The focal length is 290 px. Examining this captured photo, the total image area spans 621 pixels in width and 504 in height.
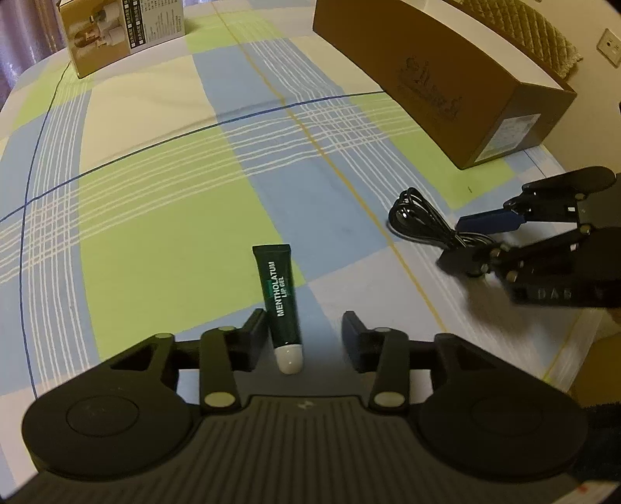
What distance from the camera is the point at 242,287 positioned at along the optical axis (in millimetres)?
179

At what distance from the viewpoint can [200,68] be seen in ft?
0.959

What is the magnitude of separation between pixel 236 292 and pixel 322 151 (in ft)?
0.471

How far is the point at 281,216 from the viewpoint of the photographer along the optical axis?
208 millimetres

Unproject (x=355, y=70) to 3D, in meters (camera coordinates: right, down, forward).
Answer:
(0.065, -0.233, 0.327)

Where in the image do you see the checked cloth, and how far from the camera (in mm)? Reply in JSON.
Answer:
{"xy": [155, 233], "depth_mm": 189}

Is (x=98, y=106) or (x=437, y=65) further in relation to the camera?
(x=98, y=106)

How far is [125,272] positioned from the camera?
0.172 m

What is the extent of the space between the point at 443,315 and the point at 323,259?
95mm

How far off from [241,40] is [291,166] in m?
0.271

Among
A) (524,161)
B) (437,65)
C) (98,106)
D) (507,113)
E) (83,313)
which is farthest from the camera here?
(524,161)

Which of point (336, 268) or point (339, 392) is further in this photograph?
point (336, 268)

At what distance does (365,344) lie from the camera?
104 millimetres

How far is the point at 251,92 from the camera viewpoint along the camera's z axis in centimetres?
27.5

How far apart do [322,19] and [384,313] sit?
0.425 m

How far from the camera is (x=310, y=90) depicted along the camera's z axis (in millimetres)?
288

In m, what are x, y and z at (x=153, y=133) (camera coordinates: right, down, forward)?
(-0.145, -0.108, 0.234)

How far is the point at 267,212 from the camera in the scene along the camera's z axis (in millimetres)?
208
